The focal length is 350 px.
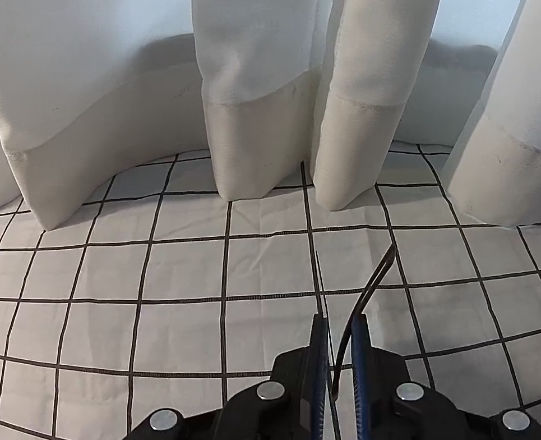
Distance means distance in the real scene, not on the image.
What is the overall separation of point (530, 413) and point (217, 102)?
8.51 inches

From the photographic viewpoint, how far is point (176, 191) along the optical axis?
221 mm

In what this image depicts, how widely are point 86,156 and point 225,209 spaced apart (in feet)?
0.334

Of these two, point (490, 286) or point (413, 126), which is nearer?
point (490, 286)

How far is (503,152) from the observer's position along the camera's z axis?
5.91 inches

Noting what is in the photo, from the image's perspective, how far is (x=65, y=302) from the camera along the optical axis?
0.551 ft

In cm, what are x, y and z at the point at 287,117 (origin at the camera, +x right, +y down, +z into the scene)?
(0.8, -5.5, 18.1)

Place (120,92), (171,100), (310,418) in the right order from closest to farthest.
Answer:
(310,418)
(120,92)
(171,100)

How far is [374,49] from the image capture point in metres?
0.132

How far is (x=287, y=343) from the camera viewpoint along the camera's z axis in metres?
0.149

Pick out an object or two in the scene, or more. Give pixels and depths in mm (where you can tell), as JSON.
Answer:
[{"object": "black grid", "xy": [114, 311], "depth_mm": 163}, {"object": "thin dark hair clip", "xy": [377, 281]}]

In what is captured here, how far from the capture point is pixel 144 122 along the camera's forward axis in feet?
0.732

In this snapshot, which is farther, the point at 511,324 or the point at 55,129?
the point at 55,129

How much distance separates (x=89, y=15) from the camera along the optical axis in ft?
0.477

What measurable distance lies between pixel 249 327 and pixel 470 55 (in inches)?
8.80

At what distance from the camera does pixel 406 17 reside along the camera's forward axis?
0.119 m

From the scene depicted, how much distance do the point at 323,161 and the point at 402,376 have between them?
0.417 ft

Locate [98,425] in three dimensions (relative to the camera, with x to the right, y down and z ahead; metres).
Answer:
(-0.085, 0.090, 0.124)
